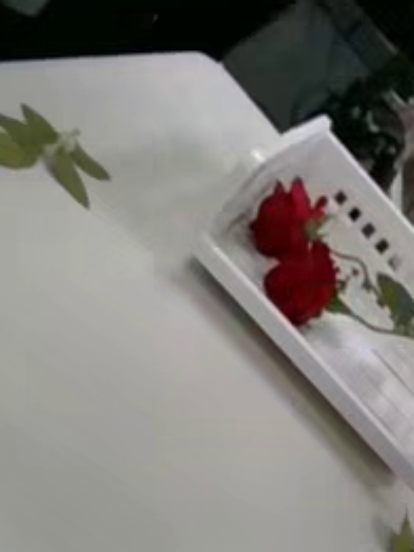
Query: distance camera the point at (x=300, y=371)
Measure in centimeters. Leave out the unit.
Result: 82.9
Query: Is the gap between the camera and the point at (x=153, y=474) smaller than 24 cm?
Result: No.
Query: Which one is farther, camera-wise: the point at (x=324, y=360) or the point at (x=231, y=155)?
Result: point at (x=231, y=155)
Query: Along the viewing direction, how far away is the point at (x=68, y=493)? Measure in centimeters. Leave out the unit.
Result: 53.1
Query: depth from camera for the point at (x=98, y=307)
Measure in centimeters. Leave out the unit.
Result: 68.2
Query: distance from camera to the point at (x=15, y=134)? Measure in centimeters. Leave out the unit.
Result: 76.1
